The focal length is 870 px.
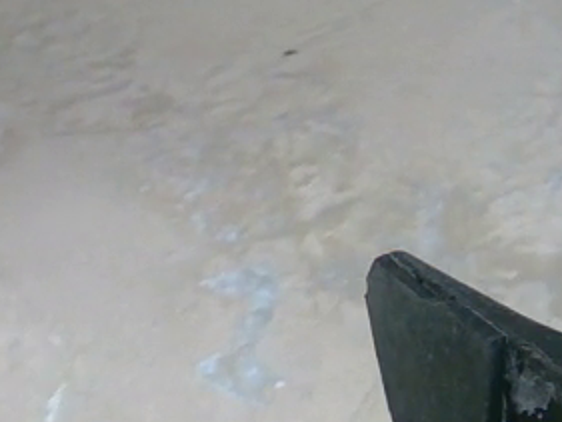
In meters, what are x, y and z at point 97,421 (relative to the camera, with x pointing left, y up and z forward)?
(0.081, -0.092, 0.374)

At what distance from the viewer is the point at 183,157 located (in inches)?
15.13

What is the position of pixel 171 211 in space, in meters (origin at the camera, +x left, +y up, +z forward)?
(0.050, 0.000, 0.382)

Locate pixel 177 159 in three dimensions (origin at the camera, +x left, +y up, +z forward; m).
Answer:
(0.047, 0.023, 0.384)

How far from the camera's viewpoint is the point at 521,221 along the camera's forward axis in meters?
0.38

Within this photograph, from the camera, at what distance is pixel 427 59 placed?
0.39 metres

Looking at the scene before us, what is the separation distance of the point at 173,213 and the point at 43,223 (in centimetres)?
6.0

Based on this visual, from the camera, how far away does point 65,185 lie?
385mm

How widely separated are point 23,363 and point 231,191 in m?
0.12

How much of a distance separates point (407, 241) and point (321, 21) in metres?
0.10

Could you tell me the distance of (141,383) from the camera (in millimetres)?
376

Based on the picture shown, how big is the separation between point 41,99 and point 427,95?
172mm

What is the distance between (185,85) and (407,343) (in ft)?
0.88

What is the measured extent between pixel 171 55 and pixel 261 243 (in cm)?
9.4

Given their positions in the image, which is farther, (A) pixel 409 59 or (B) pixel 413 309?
(A) pixel 409 59

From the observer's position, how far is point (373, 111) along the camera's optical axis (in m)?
0.38

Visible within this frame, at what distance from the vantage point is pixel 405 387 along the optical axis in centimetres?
13.9

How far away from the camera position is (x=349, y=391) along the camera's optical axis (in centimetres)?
37.3

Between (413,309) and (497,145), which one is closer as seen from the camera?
(413,309)

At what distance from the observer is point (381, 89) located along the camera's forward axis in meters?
0.38
